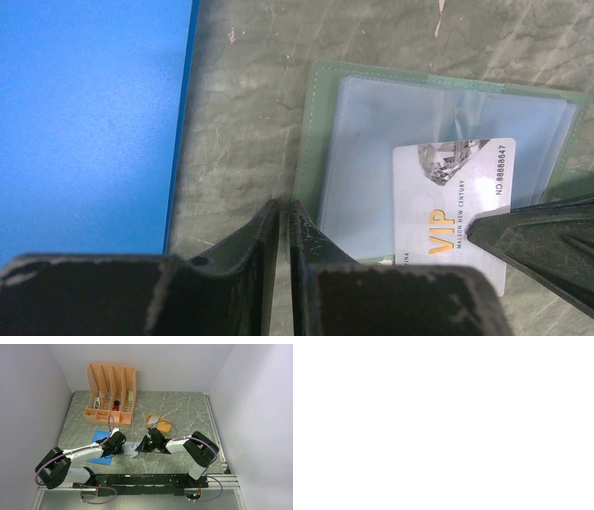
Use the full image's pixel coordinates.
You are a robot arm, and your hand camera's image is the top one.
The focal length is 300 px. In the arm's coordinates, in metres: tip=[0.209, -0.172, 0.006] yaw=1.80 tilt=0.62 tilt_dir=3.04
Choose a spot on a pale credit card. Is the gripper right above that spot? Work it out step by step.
Pale credit card: pixel (456, 190)
Where the gripper would land: (282, 202)
Gap right in the picture ≈ 0.084 m
Gap up in the picture ≈ 0.008 m
Picture right, in the arm's axes = (cos(yaw), sin(yaw)) = (cos(1.80), sin(1.80)) = (-0.227, 0.974)
Picture up, in the arm's axes = (-sin(yaw), cos(yaw)) = (-0.974, -0.227)
Move = gap right · picture right + gap up · picture up = 0.084 · (-0.227, 0.974) + 0.008 · (-0.974, -0.227) = (-0.027, 0.080) m
Target = tip + move = (0.209, -0.172) + (-0.027, 0.080) = (0.182, -0.092) m
Length of the move = √((-0.027)² + 0.080²) = 0.084 m
Lined up (within 0.02 m)? 0.084 ≥ 0.02, so no
